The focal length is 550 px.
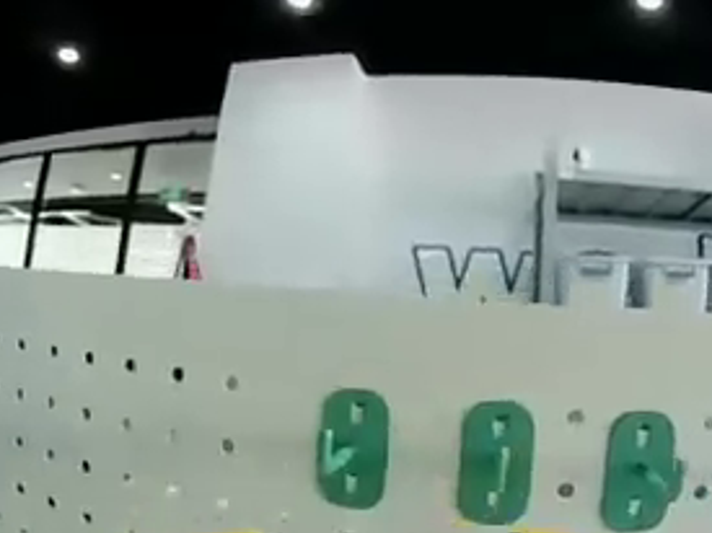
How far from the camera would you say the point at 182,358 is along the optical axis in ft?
0.703

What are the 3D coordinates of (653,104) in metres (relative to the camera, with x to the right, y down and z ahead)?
(1.548, -0.868, 2.488)

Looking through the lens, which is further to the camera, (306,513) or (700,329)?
(306,513)

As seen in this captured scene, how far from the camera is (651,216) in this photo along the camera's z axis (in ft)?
7.565

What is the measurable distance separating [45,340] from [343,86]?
2699 millimetres

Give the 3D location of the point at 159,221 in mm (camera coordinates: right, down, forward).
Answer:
(-1388, -323, 3688)

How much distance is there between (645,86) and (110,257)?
12.108 ft

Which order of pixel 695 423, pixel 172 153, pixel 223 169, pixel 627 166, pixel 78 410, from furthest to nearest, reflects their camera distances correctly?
pixel 172 153
pixel 223 169
pixel 627 166
pixel 78 410
pixel 695 423

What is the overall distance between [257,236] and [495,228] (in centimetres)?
117.3

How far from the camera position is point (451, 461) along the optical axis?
18.1 cm

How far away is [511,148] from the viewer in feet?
8.628

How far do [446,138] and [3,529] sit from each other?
8.794ft

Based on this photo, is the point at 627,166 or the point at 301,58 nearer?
the point at 627,166

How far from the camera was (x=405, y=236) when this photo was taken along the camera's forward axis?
8.797 feet

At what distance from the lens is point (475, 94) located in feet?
8.919

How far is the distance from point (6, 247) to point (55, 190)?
2.491ft

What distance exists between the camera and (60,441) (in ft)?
0.748

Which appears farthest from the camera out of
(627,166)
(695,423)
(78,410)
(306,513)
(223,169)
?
(223,169)

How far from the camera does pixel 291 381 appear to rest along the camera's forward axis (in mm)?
200

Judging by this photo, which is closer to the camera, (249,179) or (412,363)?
(412,363)

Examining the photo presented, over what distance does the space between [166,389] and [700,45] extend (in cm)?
311.8

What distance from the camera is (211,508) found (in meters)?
0.202

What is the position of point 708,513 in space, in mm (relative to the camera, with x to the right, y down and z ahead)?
(125, 88, 152)
